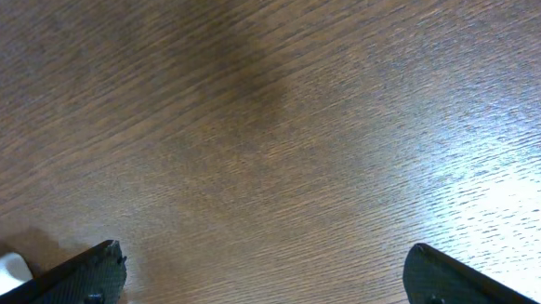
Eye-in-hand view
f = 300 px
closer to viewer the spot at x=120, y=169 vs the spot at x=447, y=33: spot at x=447, y=33
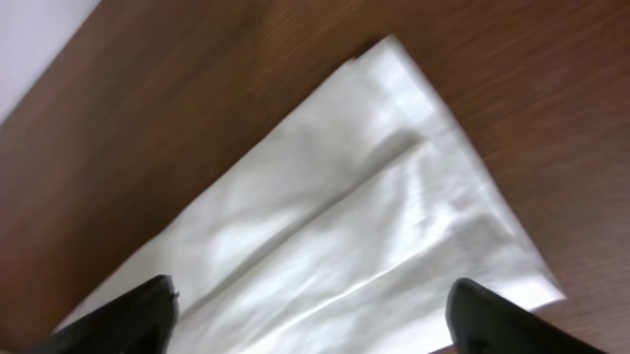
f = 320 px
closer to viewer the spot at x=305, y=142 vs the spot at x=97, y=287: spot at x=305, y=142
